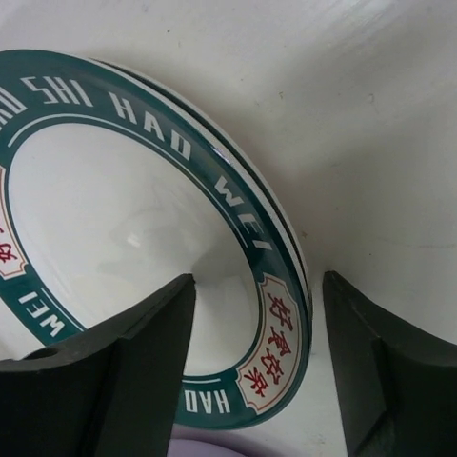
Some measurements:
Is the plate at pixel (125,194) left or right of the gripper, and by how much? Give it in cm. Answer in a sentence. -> Centering the tool tip on the plate at pixel (125,194) calls for a sideways translation of 5.2 cm left.
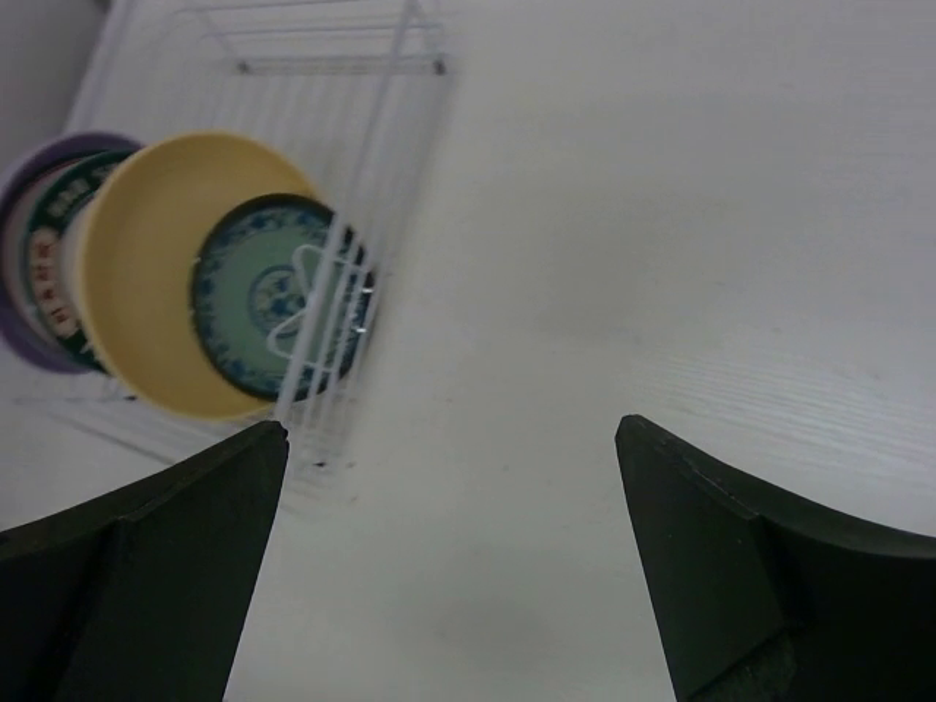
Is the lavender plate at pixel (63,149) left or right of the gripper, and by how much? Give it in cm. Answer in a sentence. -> Centering the tool tip on the lavender plate at pixel (63,149) calls for a sideways translation of 28.7 cm left.
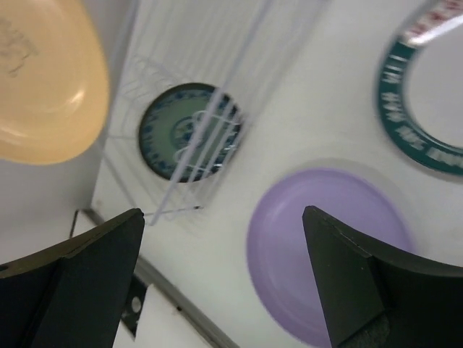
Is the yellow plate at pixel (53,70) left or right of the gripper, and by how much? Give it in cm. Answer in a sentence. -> Centering the tool tip on the yellow plate at pixel (53,70) calls for a sideways translation of 14.8 cm left.
